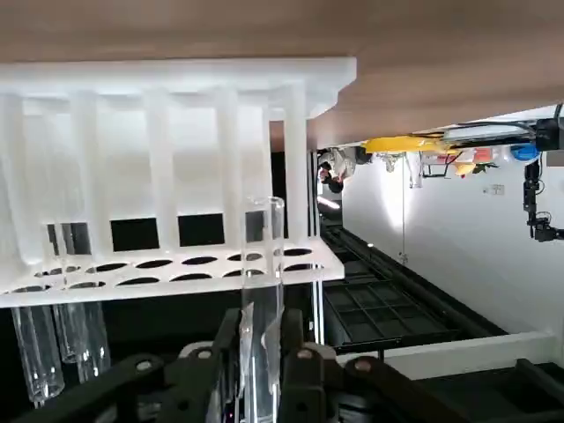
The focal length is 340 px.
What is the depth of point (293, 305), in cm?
147.1
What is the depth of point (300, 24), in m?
0.09
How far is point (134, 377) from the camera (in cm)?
9.7
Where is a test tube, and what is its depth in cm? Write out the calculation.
Pixel: (263, 233)
Opposite edges: (242, 309), (282, 310)
Apparent size = sqrt((282 - 242)**2 + (310 - 309)**2) = 40 px
Physical size ~ 1.7 cm
Distance = focal length * physical size / apparent size = 340 * 1.7 / 40 = 14.4 cm
